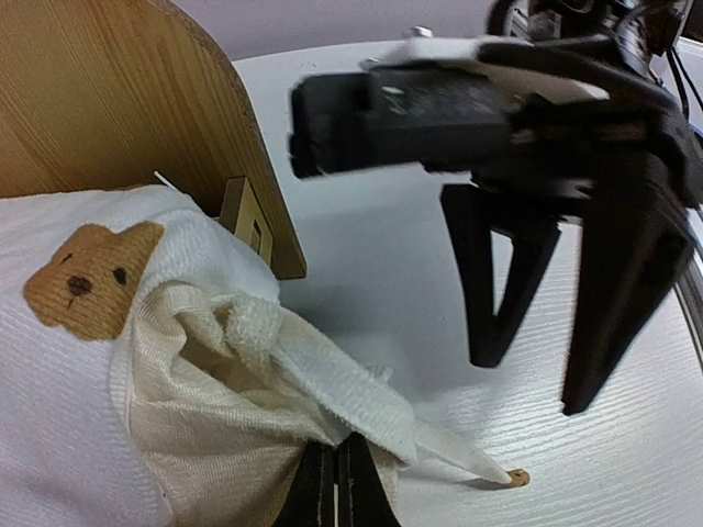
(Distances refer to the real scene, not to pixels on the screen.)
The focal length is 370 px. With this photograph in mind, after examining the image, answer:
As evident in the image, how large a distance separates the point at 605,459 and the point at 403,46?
0.781 ft

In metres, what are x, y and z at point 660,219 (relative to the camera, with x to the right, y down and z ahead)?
(0.084, -0.010, 0.073)

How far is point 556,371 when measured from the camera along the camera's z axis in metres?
0.197

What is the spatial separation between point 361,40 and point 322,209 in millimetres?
323

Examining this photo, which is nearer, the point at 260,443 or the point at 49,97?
the point at 260,443

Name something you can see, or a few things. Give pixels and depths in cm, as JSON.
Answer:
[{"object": "large cream bear-print cushion", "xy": [100, 363], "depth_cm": 7.1}]

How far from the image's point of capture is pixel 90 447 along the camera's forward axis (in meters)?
0.068

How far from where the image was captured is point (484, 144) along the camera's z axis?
82 mm

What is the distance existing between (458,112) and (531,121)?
0.171 ft

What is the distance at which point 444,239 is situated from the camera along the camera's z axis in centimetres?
25.8

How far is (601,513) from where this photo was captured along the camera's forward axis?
0.144 m

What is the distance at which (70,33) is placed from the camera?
0.095 metres

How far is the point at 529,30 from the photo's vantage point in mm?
125

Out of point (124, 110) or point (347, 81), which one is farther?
point (124, 110)

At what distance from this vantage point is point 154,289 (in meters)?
0.080

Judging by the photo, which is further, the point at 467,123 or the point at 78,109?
the point at 78,109

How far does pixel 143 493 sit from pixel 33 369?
0.136 feet

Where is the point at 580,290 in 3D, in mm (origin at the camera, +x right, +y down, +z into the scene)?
(72, 10, 97)
